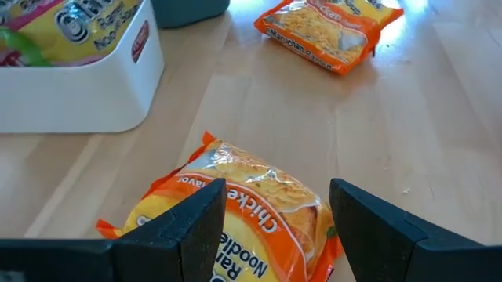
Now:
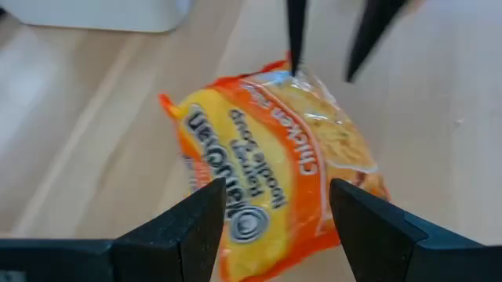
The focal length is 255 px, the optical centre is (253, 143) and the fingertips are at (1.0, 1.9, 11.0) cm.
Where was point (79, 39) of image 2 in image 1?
[38, 144]
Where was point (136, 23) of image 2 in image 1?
[95, 126]
